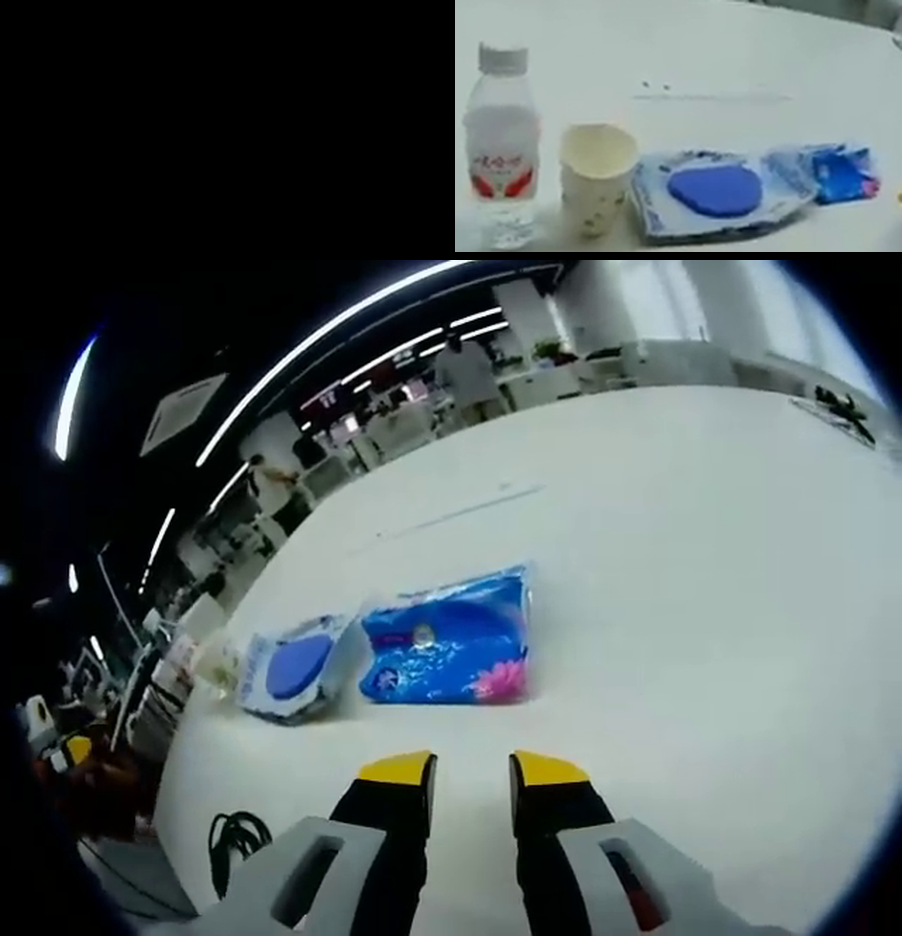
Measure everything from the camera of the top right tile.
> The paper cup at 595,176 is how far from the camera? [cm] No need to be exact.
31cm
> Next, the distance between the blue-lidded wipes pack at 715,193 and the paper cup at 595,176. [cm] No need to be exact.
16cm
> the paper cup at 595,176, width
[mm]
54mm
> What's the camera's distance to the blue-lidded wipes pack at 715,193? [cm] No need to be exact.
42cm
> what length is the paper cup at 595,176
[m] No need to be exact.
0.10m
